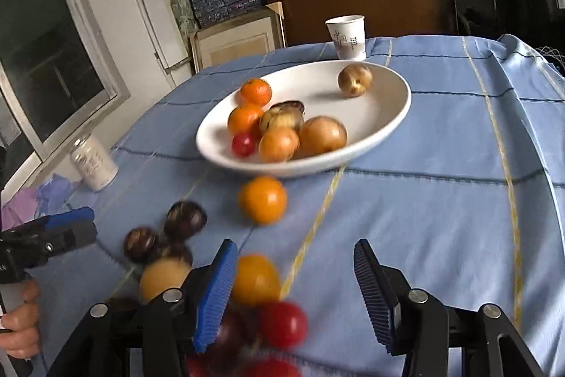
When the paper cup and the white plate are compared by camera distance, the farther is the paper cup.
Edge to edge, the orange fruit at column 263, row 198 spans 3.7 cm.
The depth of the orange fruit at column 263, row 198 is 19.8 cm.
